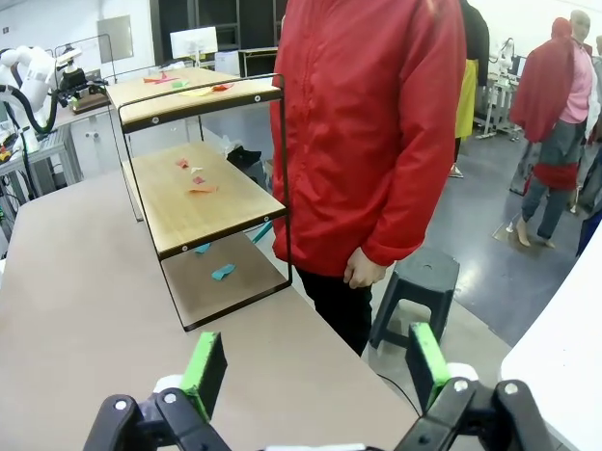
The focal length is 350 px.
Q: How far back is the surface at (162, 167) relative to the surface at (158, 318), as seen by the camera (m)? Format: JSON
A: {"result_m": 0.126}
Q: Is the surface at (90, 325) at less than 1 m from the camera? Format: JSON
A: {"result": true}
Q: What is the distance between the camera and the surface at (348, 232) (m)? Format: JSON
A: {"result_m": 0.663}
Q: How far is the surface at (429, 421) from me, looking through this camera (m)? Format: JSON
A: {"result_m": 0.078}
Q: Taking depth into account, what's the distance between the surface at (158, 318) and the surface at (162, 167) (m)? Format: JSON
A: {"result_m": 0.310}
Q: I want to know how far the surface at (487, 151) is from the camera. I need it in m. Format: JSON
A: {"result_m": 3.348}
